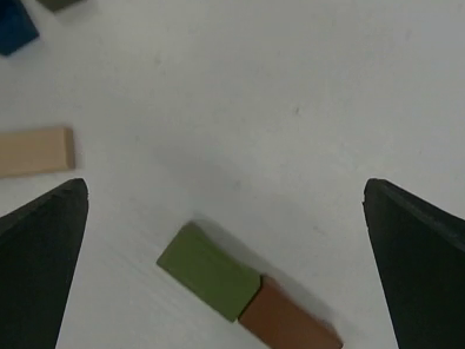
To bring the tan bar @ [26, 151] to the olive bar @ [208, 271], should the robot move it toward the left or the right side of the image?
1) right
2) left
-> 1
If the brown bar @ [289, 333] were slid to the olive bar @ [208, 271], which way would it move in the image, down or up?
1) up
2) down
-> 1
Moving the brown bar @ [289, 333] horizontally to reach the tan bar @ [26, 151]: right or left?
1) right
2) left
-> 2
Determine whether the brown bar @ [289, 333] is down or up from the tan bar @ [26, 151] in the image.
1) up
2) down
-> 2
